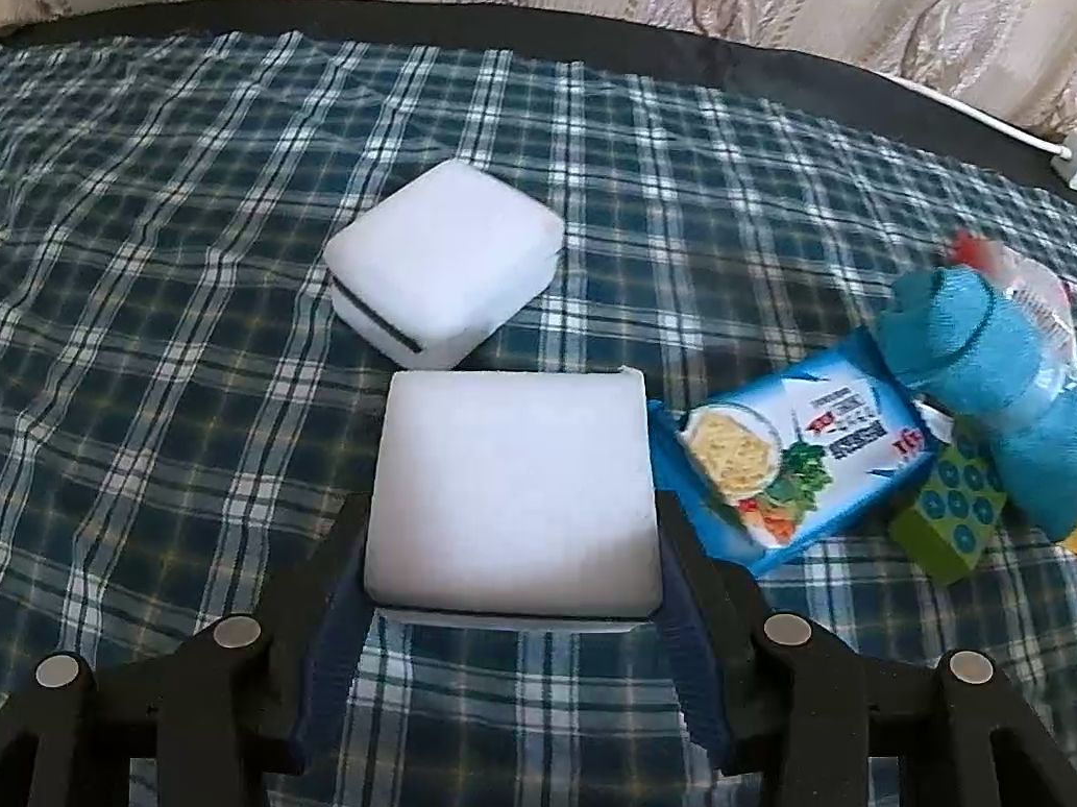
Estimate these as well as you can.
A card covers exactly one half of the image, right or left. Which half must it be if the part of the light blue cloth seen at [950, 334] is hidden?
right

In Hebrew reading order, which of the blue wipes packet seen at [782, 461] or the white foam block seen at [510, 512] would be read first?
the blue wipes packet

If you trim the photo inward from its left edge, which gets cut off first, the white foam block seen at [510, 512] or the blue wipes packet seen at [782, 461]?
the white foam block

